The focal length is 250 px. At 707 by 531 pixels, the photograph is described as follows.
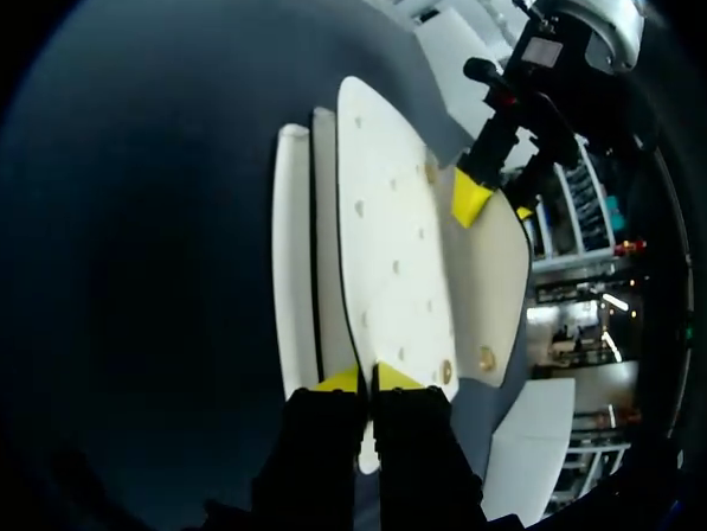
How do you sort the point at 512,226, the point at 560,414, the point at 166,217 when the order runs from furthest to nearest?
the point at 560,414 > the point at 512,226 > the point at 166,217

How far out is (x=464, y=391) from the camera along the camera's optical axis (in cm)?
26.0

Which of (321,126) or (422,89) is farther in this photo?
(422,89)

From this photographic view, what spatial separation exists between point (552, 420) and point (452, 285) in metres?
0.396

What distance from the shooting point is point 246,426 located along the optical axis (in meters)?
0.108

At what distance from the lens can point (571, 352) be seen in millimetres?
2517

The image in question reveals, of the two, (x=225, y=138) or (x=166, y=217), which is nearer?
(x=166, y=217)

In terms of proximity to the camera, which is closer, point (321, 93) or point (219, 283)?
point (219, 283)

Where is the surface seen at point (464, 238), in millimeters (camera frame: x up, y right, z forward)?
(22, 89, 188)

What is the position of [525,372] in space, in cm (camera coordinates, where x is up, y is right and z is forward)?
(-27.6, 43.9, 49.4)

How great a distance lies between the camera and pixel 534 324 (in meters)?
3.071

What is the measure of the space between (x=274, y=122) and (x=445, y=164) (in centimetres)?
25.7

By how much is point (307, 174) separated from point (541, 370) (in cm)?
437.2

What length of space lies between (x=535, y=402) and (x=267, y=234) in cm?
58.7

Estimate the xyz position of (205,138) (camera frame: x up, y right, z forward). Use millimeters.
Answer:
(76, -89, 118)

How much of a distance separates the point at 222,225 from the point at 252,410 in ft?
0.331

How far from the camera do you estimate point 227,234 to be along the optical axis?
12.3cm

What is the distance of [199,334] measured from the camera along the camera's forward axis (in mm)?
104

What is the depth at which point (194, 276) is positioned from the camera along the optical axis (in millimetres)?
108

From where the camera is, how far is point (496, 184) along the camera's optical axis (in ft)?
0.492

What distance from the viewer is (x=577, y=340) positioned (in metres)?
2.484

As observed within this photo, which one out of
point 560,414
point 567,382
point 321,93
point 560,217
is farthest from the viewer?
point 560,217

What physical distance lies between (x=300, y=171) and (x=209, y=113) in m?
0.076
